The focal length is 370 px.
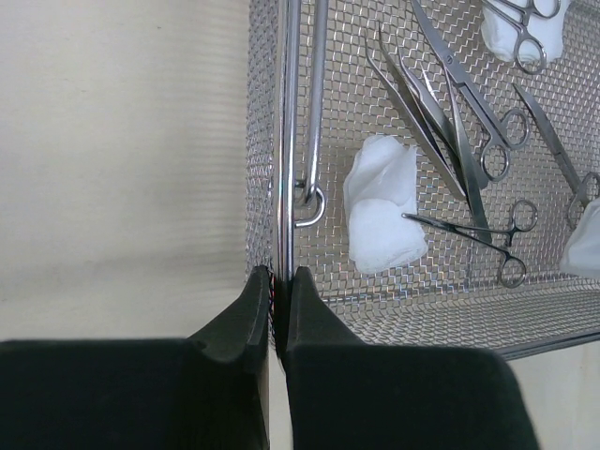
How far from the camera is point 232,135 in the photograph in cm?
21.1

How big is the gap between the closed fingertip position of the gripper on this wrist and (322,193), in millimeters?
67

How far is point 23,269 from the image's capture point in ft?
0.582

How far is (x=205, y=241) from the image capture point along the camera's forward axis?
8.31 inches

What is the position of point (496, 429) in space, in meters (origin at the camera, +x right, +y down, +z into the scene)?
(0.015, 0.016, 0.029)

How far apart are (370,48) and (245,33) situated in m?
0.071

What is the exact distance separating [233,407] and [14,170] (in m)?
0.180

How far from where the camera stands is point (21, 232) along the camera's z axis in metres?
0.175

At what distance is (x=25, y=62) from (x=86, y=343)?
0.638 feet

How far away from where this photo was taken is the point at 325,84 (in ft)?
0.630

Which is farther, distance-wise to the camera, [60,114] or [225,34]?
[225,34]

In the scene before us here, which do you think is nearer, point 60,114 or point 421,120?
point 60,114

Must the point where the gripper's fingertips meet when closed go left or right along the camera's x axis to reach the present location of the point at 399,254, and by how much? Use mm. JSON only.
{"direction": "right", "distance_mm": 63}

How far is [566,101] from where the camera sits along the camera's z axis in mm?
282

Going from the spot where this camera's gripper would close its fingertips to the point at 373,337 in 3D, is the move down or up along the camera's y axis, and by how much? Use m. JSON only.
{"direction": "down", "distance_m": 0.040}

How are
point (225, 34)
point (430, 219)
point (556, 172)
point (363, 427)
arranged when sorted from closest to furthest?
1. point (363, 427)
2. point (225, 34)
3. point (430, 219)
4. point (556, 172)

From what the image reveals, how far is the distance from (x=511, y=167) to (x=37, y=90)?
286 mm

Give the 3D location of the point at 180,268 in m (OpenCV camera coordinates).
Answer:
(-0.069, 0.022, 0.207)

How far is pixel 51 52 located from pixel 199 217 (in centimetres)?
10.5

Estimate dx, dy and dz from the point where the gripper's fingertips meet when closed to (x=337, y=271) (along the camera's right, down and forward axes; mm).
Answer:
(27, 6, 68)

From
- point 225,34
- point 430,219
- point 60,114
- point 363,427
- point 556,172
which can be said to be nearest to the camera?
point 363,427

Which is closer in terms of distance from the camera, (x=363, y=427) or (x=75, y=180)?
(x=363, y=427)

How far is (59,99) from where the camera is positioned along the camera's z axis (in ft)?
0.576

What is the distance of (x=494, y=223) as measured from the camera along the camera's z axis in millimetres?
256

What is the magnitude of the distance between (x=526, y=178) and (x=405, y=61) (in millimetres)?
130

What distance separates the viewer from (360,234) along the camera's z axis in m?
0.203

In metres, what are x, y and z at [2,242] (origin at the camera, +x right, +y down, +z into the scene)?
(-0.143, 0.006, 0.173)
